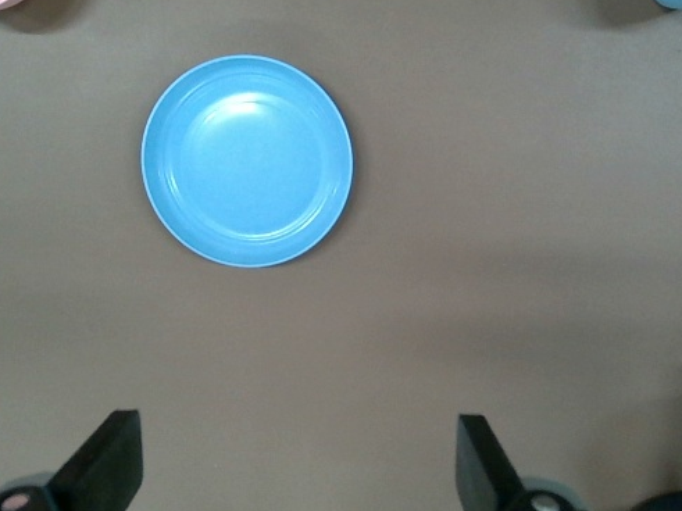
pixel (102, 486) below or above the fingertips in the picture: below
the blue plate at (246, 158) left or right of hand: left
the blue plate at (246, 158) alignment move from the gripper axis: 7.6 cm to the left; 8.8 cm up
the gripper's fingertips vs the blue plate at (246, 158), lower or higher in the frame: lower
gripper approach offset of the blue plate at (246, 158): 37.2 cm
